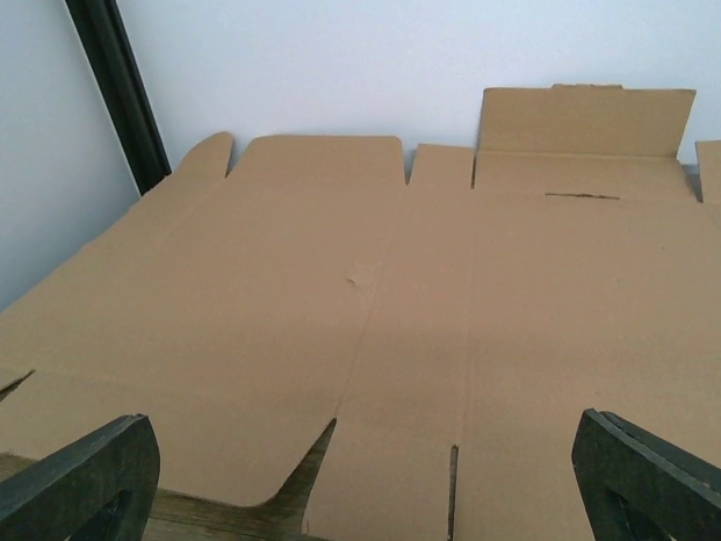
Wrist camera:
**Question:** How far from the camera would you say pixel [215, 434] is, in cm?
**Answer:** 21.2

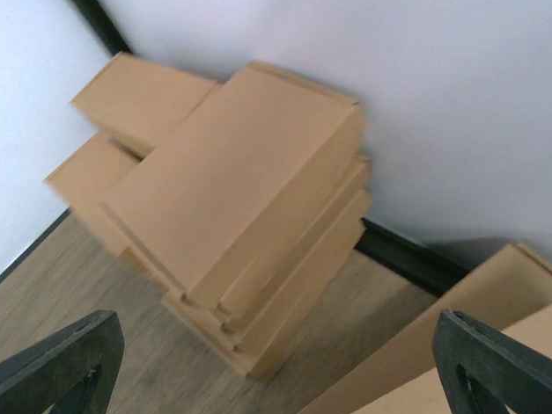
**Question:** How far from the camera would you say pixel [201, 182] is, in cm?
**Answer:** 27.6

